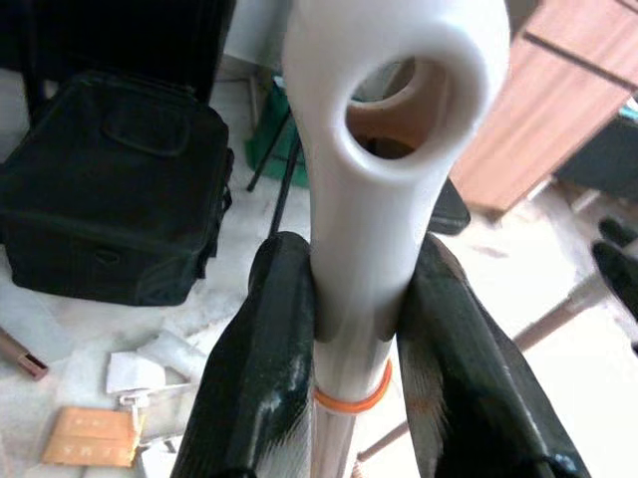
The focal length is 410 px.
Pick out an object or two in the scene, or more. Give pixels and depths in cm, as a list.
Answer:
- broom handle [371,209]: 6.3 cm

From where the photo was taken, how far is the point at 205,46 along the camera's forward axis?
0.981 meters

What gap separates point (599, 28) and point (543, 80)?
0.566ft

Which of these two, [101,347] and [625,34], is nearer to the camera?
[101,347]

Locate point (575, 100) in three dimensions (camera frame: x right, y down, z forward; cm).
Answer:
(81.3, -46.0, 126.1)

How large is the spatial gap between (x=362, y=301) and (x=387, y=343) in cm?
2.0

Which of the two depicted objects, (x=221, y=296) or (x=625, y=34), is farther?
(x=625, y=34)

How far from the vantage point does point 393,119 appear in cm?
6.4

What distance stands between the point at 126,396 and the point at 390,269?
2.654 ft

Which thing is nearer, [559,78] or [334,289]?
[334,289]

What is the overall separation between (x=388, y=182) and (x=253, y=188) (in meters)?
1.139

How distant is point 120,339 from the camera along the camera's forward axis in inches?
31.64

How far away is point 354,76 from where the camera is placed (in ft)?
0.206

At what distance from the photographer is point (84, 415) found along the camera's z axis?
0.684 meters

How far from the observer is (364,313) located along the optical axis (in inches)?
3.13

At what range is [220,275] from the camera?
970 millimetres

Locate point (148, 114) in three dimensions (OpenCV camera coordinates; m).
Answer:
(-0.393, -0.297, 0.910)

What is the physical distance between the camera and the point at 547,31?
1064 millimetres
